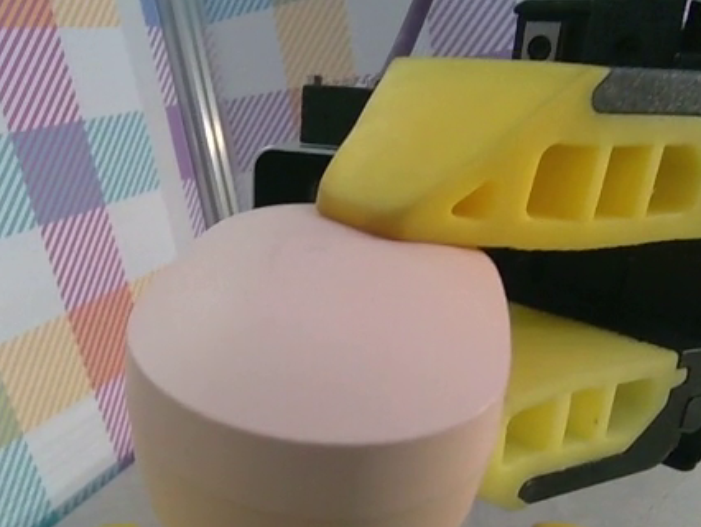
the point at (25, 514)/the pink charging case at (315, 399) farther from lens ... the point at (25, 514)
